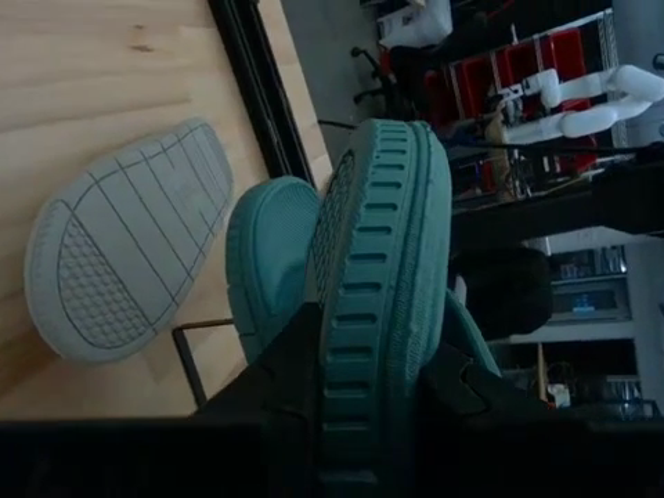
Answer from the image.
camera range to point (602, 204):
0.47 m
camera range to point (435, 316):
0.08 m
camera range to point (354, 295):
0.08 m
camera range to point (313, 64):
2.84 m
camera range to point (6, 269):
0.26 m
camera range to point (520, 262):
2.17 m
